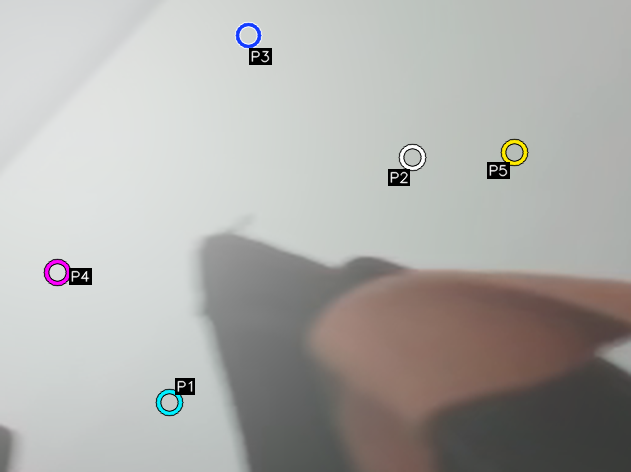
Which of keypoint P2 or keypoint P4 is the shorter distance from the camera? keypoint P2
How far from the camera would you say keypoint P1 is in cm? About 55.4 centimetres from the camera.
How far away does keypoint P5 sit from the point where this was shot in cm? Close to 52.6 centimetres.
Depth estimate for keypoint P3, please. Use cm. Looks like 67.7 centimetres.
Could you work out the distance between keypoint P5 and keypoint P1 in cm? 15.7 centimetres
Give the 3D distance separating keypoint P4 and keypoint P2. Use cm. 18.2 centimetres or so.
